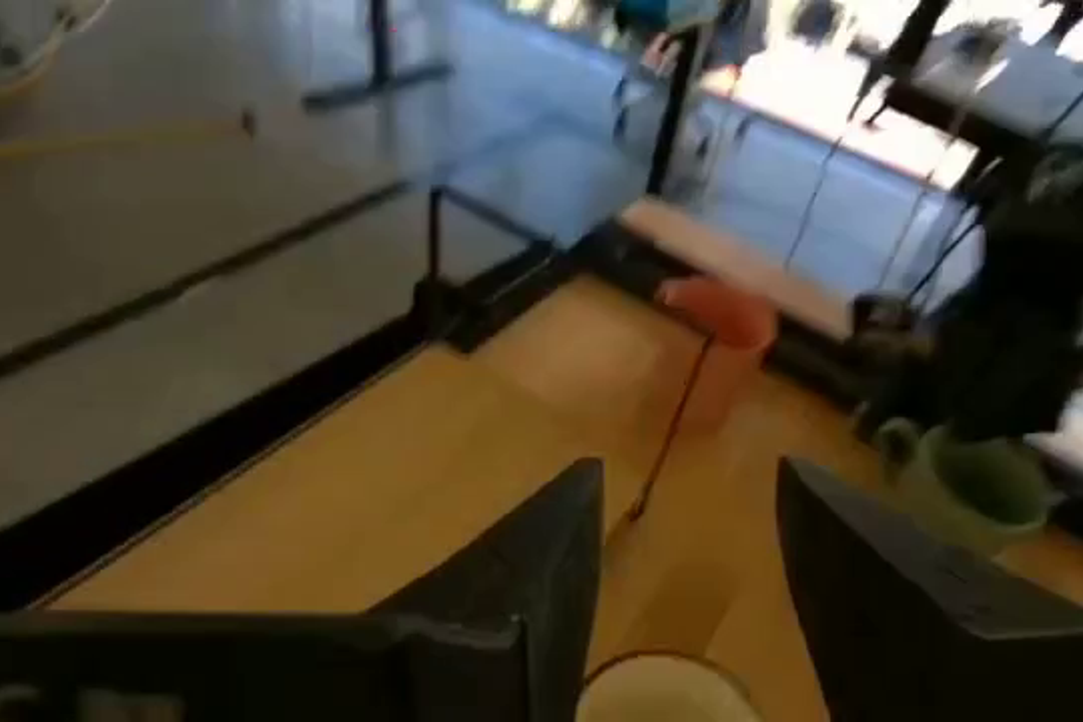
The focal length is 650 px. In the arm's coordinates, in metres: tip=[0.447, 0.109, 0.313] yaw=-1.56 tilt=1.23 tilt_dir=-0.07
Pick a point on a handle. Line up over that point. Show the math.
Handle: pixel (895, 440)
Where the gripper would land: below the picture
Gap right in the picture ~ 0.257 m
Gap up in the picture ~ 0.281 m
Picture right, in the arm's axes = (cos(yaw), sin(yaw)) = (cos(-1.56), sin(-1.56)) = (0.011, -1.000)
Picture up, in the arm's axes = (-sin(yaw), cos(yaw)) = (1.000, 0.011)
Move = gap right * picture right + gap up * picture up = 0.257 * (0.011, -1.000) + 0.281 * (1.000, 0.011) = (0.284, -0.254) m
Goal = tip + move = (0.447, 0.109) + (0.284, -0.254) = (0.731, -0.145) m
Length of the move = sqrt(0.284**2 + (-0.254)**2) = 0.381 m
Lined up before moving (within 0.02 m)? 0.381 >= 0.02, so no
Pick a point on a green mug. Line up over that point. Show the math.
Green mug: pixel (997, 478)
Where the gripper would land: below the picture
Gap right in the picture ~ 0.308 m
Gap up in the picture ~ 0.232 m
Picture right, in the arm's axes = (cos(yaw), sin(yaw)) = (cos(-1.56), sin(-1.56)) = (0.011, -1.000)
Picture up, in the arm's axes = (-sin(yaw), cos(yaw)) = (1.000, 0.011)
Move = gap right * picture right + gap up * picture up = 0.308 * (0.011, -1.000) + 0.232 * (1.000, 0.011) = (0.235, -0.305) m
Goal = tip + move = (0.447, 0.109) + (0.235, -0.305) = (0.682, -0.196) m
Length of the move = sqrt(0.235**2 + (-0.305)**2) = 0.385 m
Lined up before moving (within 0.02 m)? 0.385 >= 0.02, so no
